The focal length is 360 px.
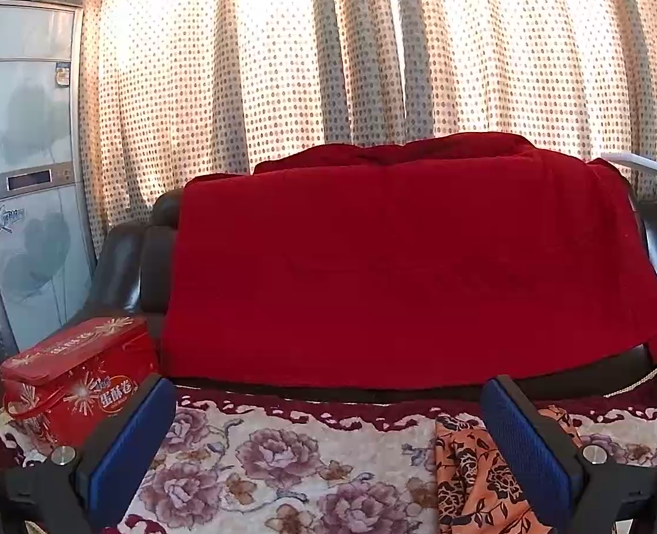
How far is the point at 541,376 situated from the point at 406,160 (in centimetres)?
62.6

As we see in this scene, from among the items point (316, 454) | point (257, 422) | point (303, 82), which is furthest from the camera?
point (303, 82)

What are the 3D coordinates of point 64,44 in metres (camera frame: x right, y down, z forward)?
(-1.030, -0.878, 0.925)

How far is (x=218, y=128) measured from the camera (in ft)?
3.521

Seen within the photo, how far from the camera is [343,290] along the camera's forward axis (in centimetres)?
80.0

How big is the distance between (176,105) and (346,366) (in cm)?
98.7

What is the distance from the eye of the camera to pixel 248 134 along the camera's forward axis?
1.068 meters

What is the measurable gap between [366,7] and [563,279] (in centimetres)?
89.2

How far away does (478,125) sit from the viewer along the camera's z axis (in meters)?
0.939

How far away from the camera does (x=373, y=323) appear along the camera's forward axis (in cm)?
76.1

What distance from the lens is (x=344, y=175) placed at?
89.0 centimetres

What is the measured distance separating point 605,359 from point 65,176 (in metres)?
1.723

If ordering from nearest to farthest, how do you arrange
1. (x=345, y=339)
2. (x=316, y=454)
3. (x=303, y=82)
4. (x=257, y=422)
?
(x=316, y=454)
(x=257, y=422)
(x=345, y=339)
(x=303, y=82)

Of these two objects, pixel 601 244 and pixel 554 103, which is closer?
pixel 601 244

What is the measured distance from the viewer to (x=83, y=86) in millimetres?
1042

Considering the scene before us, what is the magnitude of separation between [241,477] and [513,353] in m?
0.564

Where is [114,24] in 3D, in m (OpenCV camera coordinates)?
(-0.825, -0.941, 0.976)

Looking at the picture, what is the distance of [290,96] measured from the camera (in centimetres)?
101.3

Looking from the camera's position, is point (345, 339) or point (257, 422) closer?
point (257, 422)

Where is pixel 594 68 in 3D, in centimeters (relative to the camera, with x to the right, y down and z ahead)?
(83.5, -62.6, 77.3)

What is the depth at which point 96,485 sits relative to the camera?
61 millimetres

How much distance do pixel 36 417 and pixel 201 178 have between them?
2.691ft
